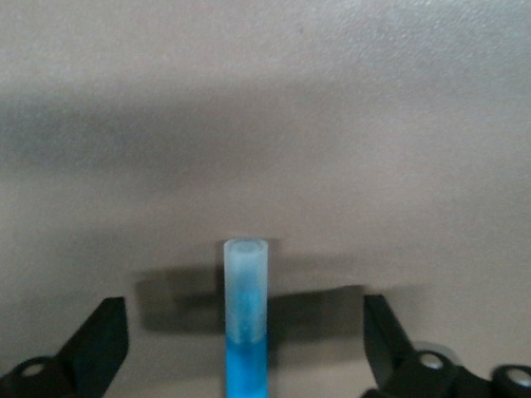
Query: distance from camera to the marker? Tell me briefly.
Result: Measured from the camera, the marker is 145 mm away.
